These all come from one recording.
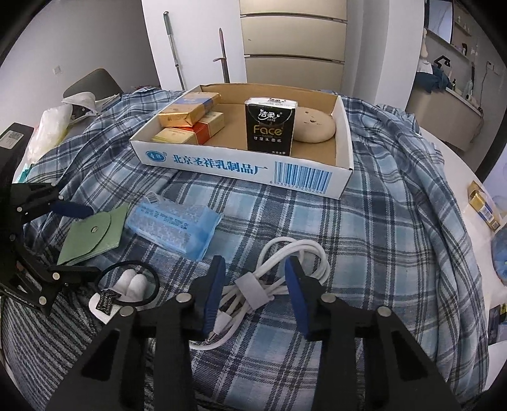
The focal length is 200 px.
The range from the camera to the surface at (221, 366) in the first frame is 10 cm.
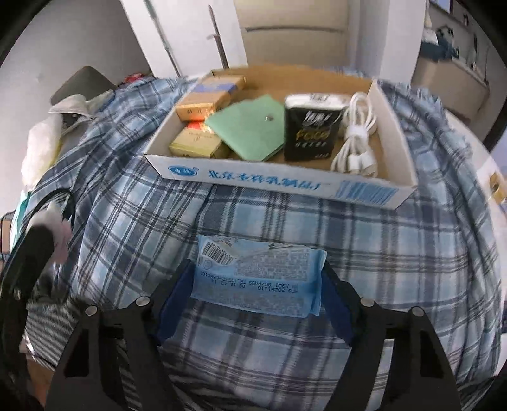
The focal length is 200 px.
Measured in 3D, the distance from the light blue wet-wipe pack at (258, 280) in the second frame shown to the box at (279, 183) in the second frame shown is 8 cm.
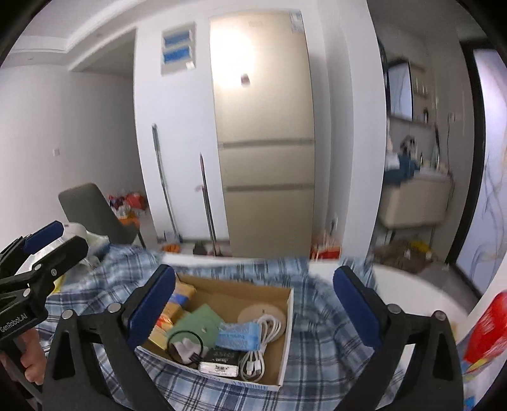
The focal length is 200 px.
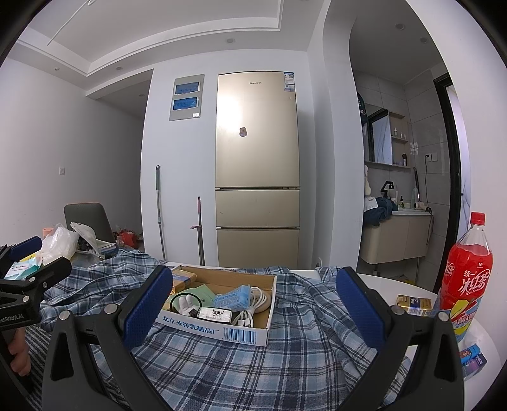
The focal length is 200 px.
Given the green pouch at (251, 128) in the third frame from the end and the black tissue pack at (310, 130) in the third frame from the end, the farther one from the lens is the green pouch.
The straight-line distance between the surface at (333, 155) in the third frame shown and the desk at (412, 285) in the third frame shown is 127 cm.
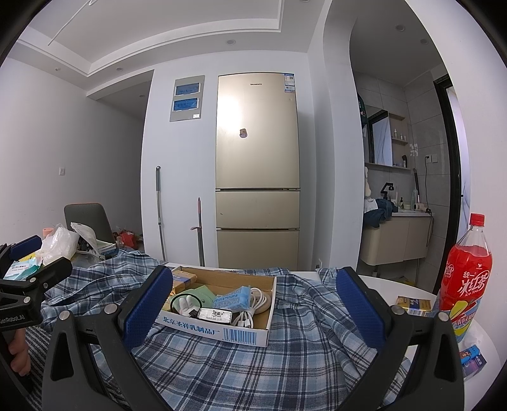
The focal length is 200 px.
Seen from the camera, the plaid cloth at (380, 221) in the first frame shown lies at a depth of 16 cm.
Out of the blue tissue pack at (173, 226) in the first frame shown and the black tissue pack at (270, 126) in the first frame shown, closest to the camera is the blue tissue pack.
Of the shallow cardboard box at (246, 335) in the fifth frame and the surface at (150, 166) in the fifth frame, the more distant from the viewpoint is the surface at (150, 166) in the fifth frame.
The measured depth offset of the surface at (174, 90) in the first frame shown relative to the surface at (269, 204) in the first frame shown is 127 cm.
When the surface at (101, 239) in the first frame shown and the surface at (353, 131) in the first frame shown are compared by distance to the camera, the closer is the surface at (101, 239) in the first frame shown.
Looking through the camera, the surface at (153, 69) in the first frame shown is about 240 cm away.
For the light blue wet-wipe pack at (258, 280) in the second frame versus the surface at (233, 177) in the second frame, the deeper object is the surface at (233, 177) in the second frame.
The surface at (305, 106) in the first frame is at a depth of 27 cm.
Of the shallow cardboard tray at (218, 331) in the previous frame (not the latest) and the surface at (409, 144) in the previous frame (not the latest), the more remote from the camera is the surface at (409, 144) in the previous frame (not the latest).
